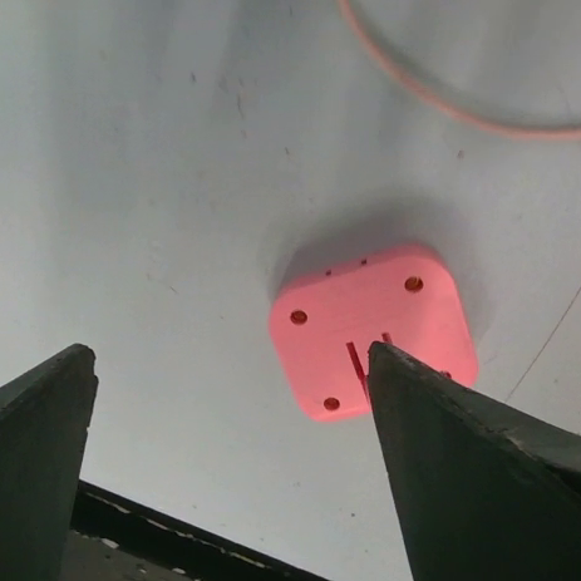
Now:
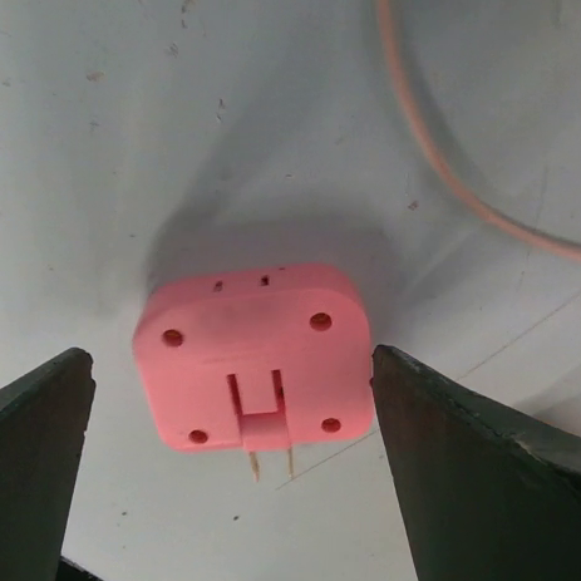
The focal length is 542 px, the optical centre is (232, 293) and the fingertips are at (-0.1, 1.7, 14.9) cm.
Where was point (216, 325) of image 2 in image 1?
[330, 302]
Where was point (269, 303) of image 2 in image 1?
[368, 277]
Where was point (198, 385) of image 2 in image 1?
[324, 356]
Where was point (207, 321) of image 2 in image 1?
[323, 300]
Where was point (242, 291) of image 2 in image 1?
[346, 272]
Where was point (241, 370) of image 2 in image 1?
[356, 338]
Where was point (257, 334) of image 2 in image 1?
[364, 304]
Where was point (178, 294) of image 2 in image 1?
[299, 283]
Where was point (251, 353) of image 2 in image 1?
[362, 321]
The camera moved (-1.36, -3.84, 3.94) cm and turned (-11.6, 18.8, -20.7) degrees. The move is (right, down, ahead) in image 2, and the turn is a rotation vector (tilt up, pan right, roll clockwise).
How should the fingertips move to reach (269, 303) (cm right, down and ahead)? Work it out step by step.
In image 1: (368, 277)
Lens distortion: small
With the camera's turn undone = (368, 277) rotated by (11.6, -18.8, 20.7) degrees = (208, 186)
Parallax in y = 186 - 303 = -117 px
Pixels from centre = 186 - 293 = -107 px
Depth = (focal length · move down - pixels from centre · move ahead) / parallax = (542 · (-3.84) - (-107) · 3.94) / (-117) = (-2081.28 - (-421.58)) / (-117) = -1659.7 / (-117) = 14.2 cm
Right of the camera = (x - centre x) · depth / focal length = (269 - 232) · 14.2 / 542 = 1.0 cm
Down from the camera = (y - centre y) · depth / focal length = (303 - 293) · 14.2 / 542 = 0.3 cm
From the fingertips = (right, down, depth) - fingertips = (1.0, 0.3, 14.2) - (-0.1, 1.7, 14.9) = (1.1, -1.4, -0.7) cm
Would closing now pinch that exact spot? maybe
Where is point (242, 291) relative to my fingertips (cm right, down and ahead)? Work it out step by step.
In image 1: (346, 272)
Lens distortion: small
With the camera's turn undone = (346, 272) rotated by (11.6, -18.8, 20.7) degrees = (190, 173)
Parallax in y = 173 - 291 = -118 px
Pixels from centre = 173 - 293 = -120 px
Depth = (focal length · move down - pixels from centre · move ahead) / parallax = (542 · (-3.84) - (-120) · 3.94) / (-118) = (-2081.28 - (-472.8)) / (-118) = -1608.48 / (-118) = 13.6 cm
Right of the camera = (x - centre x) · depth / focal length = (242 - 232) · 13.6 / 542 = 0.3 cm
Down from the camera = (y - centre y) · depth / focal length = (291 - 293) · 13.6 / 542 = -0.1 cm
From the fingertips = (right, down, depth) - fingertips = (0.3, -0.1, 13.6) - (-0.1, 1.7, 14.9) = (0.4, -1.8, -1.3) cm
Would closing now pinch that exact spot? no
